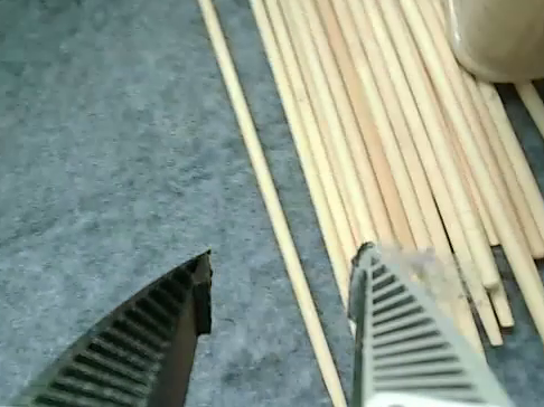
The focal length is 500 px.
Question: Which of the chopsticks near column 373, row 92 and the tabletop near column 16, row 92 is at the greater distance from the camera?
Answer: The tabletop

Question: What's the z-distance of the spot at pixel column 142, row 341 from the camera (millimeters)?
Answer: About 99 millimeters

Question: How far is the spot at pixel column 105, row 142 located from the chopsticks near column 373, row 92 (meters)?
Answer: About 0.120 meters

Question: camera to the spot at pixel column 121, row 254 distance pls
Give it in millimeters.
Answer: About 220 millimeters

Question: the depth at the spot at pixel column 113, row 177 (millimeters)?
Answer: About 225 millimeters

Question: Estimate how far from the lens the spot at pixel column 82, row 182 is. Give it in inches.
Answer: About 9.0 inches

